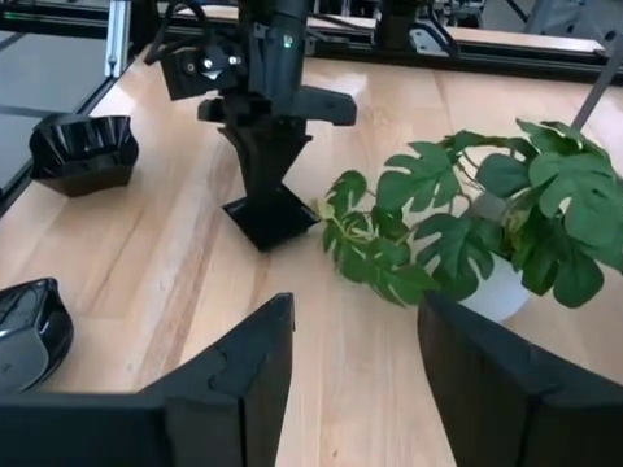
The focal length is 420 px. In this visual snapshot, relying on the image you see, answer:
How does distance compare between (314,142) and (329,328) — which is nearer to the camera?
(329,328)

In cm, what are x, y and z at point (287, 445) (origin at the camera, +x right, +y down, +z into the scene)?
(-1.4, 12.4, 24.4)

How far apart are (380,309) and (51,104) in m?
2.234

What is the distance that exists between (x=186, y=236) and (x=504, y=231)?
0.798 ft

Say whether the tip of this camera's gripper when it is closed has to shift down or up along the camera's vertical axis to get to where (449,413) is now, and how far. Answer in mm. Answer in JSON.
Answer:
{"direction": "down", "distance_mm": 18}

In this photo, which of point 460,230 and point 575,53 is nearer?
point 460,230

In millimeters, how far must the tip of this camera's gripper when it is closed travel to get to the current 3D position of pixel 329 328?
198

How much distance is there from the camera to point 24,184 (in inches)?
15.17

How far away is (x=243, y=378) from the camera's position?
0.205ft

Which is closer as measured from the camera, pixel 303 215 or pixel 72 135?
pixel 303 215

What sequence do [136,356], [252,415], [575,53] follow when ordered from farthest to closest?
[575,53] > [136,356] > [252,415]

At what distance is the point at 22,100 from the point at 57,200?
2.092 meters

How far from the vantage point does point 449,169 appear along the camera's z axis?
269 mm

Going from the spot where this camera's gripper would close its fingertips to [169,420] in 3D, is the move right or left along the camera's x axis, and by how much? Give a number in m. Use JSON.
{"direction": "left", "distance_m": 0.023}

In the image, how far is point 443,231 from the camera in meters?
0.271

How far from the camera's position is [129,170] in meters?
0.376

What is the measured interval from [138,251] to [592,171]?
1.031 feet

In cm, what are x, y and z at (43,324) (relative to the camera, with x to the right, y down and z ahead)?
(-16.4, 5.6, 25.6)

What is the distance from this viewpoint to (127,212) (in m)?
0.369

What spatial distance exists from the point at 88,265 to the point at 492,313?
30.5cm

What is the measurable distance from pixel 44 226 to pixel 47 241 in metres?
0.020

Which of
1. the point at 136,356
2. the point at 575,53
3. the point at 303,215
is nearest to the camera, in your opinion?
the point at 136,356

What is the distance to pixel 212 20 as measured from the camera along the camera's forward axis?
63.9 centimetres

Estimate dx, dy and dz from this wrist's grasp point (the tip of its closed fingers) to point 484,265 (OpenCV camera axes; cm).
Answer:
(9.4, 0.0, 14.4)

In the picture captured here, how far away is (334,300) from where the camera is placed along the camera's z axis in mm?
318

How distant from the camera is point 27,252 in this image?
0.330 metres

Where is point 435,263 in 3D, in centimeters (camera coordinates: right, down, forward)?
(8.2, 2.0, 27.8)
